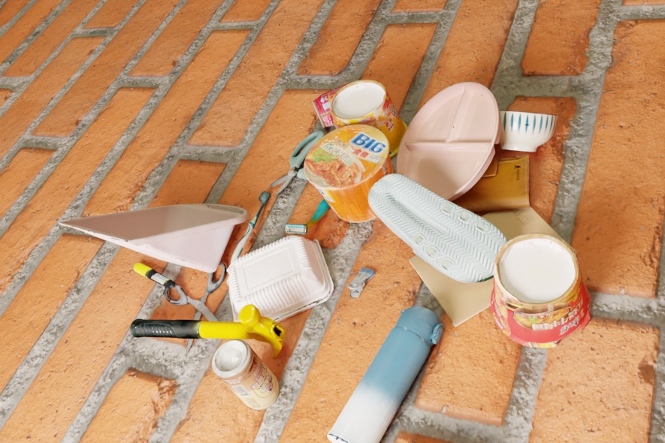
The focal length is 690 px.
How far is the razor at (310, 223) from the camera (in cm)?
120.5
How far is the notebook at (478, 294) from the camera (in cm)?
105.9
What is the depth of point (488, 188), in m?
1.12
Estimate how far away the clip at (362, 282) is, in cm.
109.7
